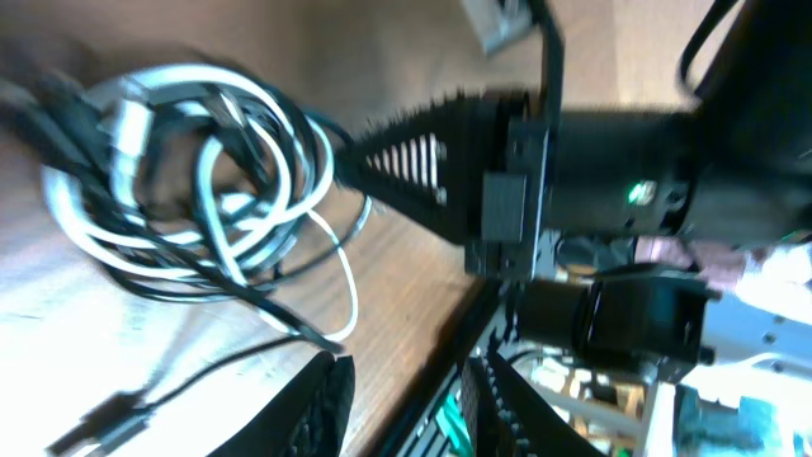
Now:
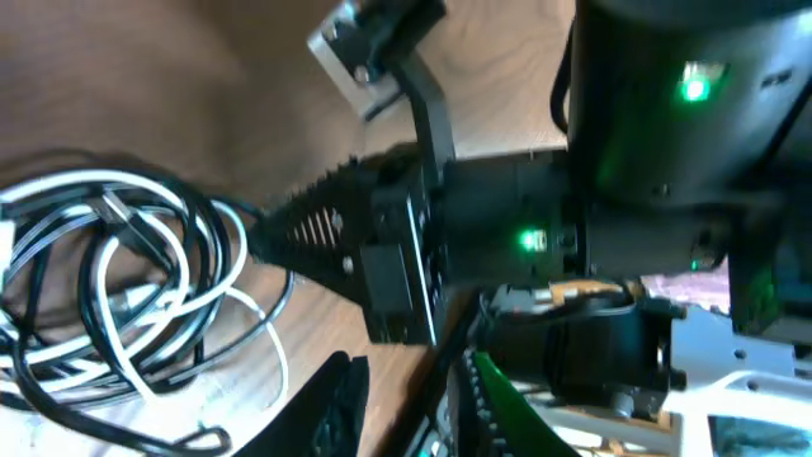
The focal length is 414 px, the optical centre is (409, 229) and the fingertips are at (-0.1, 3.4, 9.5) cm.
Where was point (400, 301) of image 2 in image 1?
[512, 232]
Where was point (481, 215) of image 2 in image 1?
[594, 156]
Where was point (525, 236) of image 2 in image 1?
[634, 187]
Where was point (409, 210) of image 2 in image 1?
[544, 141]
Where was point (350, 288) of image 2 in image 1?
[437, 220]
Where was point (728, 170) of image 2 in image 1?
out of view
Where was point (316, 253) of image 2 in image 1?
[406, 182]
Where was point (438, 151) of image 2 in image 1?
[561, 92]
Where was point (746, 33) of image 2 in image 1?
out of view
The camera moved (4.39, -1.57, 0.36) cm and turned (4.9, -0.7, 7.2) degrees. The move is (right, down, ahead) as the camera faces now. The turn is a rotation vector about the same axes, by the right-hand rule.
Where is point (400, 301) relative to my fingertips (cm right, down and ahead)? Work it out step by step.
Same point in image 1: (512, 232)
Lens distortion: small
Corrected for the turn = (512, 232) rotated by (-4.9, 0.7, -7.2) degrees = (519, 254)
Parallax in x = 519 - 400 = 119 px
Pixels from centre = 519 - 409 = 110 px
Depth = (focal length * move right - pixels from centre * move ahead) / parallax = (414 * 4.39 - 110 * 0.36) / 119 = (1817.46 - 39.6) / 119 = 1777.86 / 119 = 14.9 cm
Right of the camera = (x - centre x) * depth / focal length = (400 - 409) * 14.9 / 414 = -0.3 cm
Down from the camera = (y - centre y) * depth / focal length = (301 - 229) * 14.9 / 414 = 2.6 cm
From the fingertips = (right, down, depth) - fingertips = (-0.3, 2.6, 14.9) - (-0.1, 3.4, 9.5) = (-0.2, -0.8, 5.4) cm
Between the fingers? no
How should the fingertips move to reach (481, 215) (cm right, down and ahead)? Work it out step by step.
Same point in image 1: (594, 156)
Lens distortion: small
Corrected for the turn = (594, 156) rotated by (-4.9, 0.7, -7.2) degrees = (589, 169)
Parallax in x = 589 - 481 = 108 px
Pixels from centre = 589 - 409 = 180 px
Depth = (focal length * move right - pixels from centre * move ahead) / parallax = (414 * 4.39 - 180 * 0.36) / 108 = (1817.46 - 64.8) / 108 = 1752.66 / 108 = 16.2 cm
Right of the camera = (x - centre x) * depth / focal length = (481 - 409) * 16.2 / 414 = 2.8 cm
Down from the camera = (y - centre y) * depth / focal length = (215 - 229) * 16.2 / 414 = -0.5 cm
From the fingertips = (right, down, depth) - fingertips = (2.8, -0.5, 16.2) - (-0.1, 3.4, 9.5) = (2.9, -3.9, 6.7) cm
Between the fingers? no
